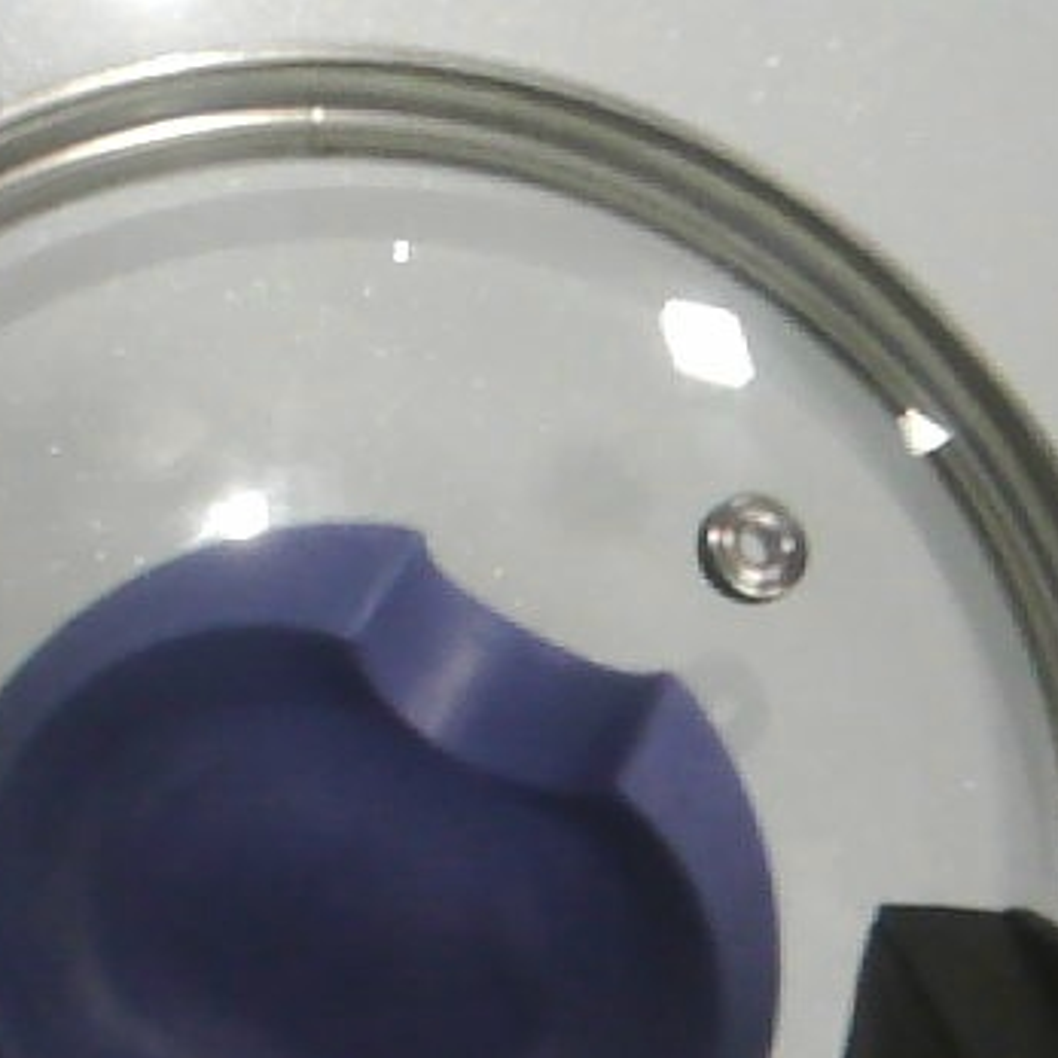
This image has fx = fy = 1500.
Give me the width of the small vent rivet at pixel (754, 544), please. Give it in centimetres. 1.1
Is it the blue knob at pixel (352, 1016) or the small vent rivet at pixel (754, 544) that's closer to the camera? blue knob
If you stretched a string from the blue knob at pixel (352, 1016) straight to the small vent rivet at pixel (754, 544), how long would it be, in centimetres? 7.5
